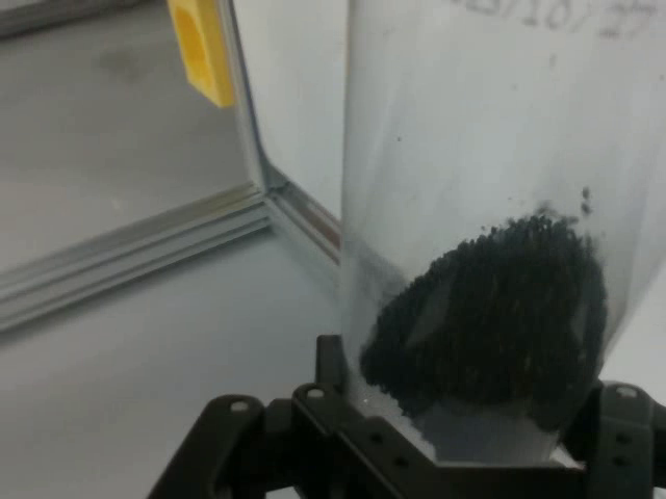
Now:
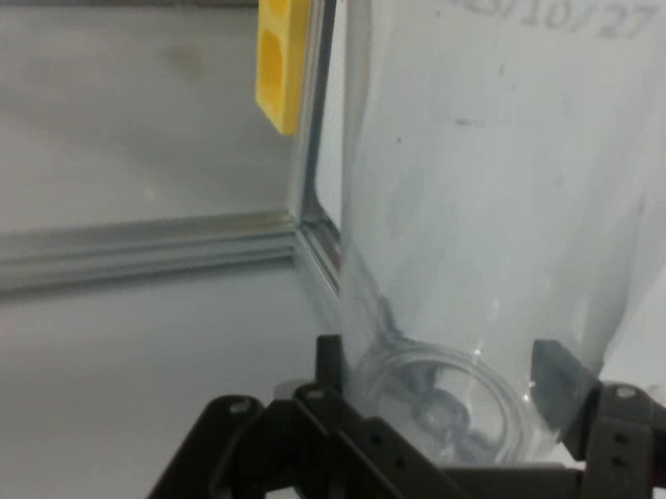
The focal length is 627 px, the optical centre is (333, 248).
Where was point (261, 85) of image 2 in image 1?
[190, 65]
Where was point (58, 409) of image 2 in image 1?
[75, 431]
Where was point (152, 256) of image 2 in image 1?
[131, 262]
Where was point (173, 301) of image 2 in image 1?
[162, 301]
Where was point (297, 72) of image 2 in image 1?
[216, 40]
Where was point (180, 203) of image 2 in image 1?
[149, 204]
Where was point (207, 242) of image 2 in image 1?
[181, 235]
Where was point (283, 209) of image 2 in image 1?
[248, 182]
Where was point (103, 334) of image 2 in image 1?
[102, 349]
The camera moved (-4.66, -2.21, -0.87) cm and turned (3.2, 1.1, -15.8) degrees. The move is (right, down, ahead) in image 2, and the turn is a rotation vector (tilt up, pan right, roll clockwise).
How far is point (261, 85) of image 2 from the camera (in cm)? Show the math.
In image 1: (190, 65)
Lens distortion: small
Without the rotation = (190, 65) rotated by (-3.2, -1.1, 15.8) degrees = (230, 68)
Parallax in x = 230 - 261 = -31 px
Pixels from centre = 230 - 333 = -103 px
Depth = (focal length · move right - pixels from centre · move ahead) / parallax = (627 · (-4.66) - (-103) · (-0.87)) / (-31) = (-2921.82 - 89.61) / (-31) = -3011.43 / (-31) = 97.1 cm
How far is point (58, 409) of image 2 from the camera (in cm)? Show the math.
In image 1: (75, 431)
Lens distortion: small
Without the rotation = (75, 431) rotated by (-3.2, -1.1, 15.8) degrees = (11, 390)
Parallax in x = 11 - 58 = -47 px
Pixels from centre = 11 - 333 = -322 px
Depth = (focal length · move right - pixels from centre · move ahead) / parallax = (627 · (-4.66) - (-322) · (-0.87)) / (-47) = (-2921.82 - 280.14) / (-47) = -3201.96 / (-47) = 68.1 cm
